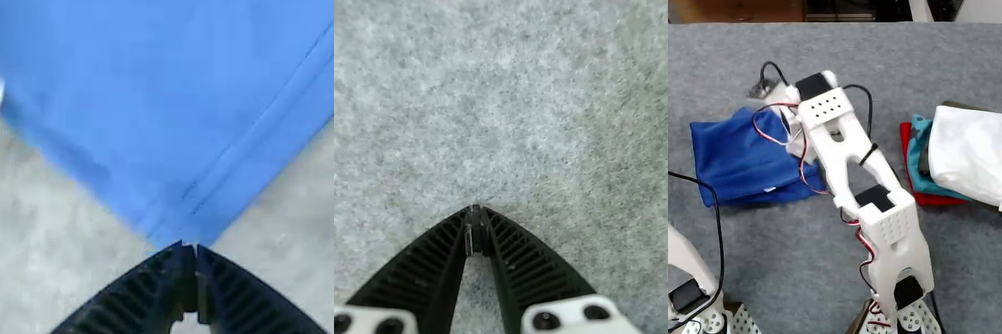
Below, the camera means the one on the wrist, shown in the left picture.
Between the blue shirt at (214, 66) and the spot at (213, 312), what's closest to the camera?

The spot at (213, 312), by the look of it.

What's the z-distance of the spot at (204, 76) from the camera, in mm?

About 159 millimeters.

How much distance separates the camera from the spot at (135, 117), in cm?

That's 16.9 centimeters.

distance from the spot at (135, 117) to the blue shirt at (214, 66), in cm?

It's about 3.2 centimeters.

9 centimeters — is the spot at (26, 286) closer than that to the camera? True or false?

false

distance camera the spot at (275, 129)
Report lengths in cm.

16.3 centimeters, roughly.

